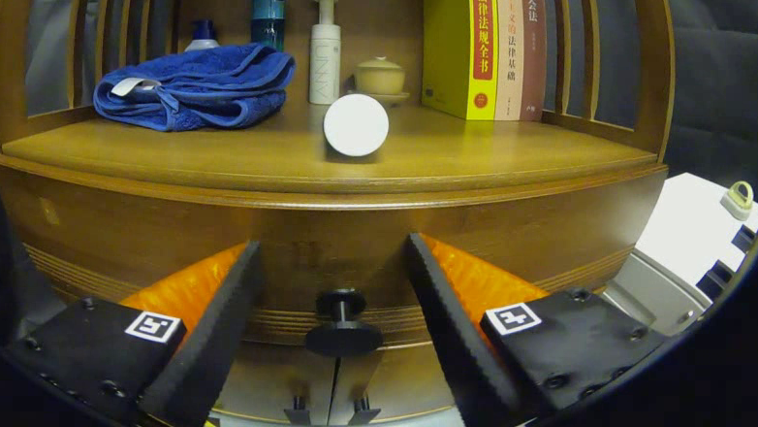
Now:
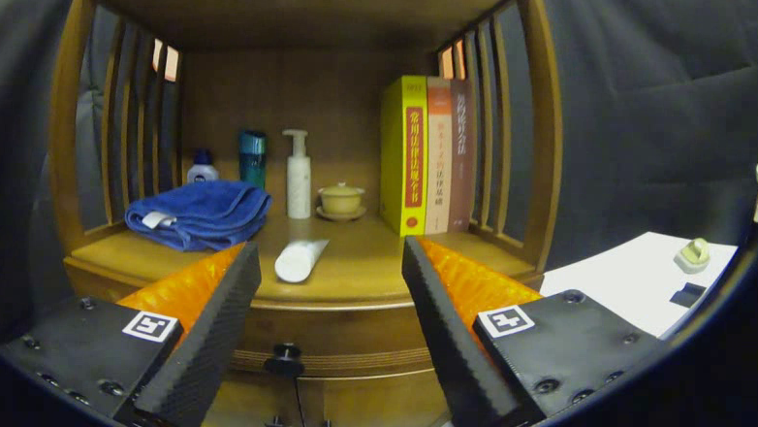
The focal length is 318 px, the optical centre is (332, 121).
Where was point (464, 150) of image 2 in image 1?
[536, 19]
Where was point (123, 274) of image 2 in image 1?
[71, 168]
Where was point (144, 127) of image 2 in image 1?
out of view
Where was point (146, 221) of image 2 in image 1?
[118, 90]
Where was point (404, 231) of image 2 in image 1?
[471, 113]
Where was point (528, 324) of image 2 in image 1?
on the gripper
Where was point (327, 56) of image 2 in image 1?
out of view
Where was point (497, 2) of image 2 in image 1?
out of view
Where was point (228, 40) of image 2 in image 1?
out of view
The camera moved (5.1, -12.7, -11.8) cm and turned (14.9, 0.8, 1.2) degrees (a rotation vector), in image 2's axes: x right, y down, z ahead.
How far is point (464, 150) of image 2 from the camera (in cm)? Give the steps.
Match in image 1: (536, 19)
Lens distortion: too large to triangulate
Depth by eye: about 50.4 cm
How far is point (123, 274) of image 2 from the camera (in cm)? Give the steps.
Match in image 1: (71, 168)
Lens distortion: too large to triangulate
Depth by eye: about 27.7 cm
